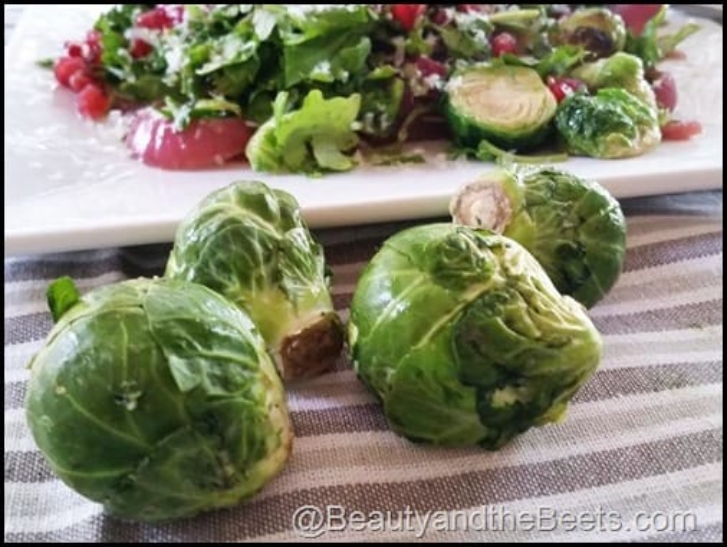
Prompt: What's your best estimate of how long the brussels sprout stem at (311,348) is, in cm? Digits only.
Response: 1.3

Prompt: What's the green brussels sprout at (155,399)'s width, in cm? Digits only.
Response: 3.4

Prompt: width check, the arugula leaf at (306,135) vs 0.99 centimeters: is it wider
Yes or no?
Response: yes

Prompt: So how far away from us is the green brussels sprout at (155,399) in this picture, in cm? Digits only.
Response: 20.0

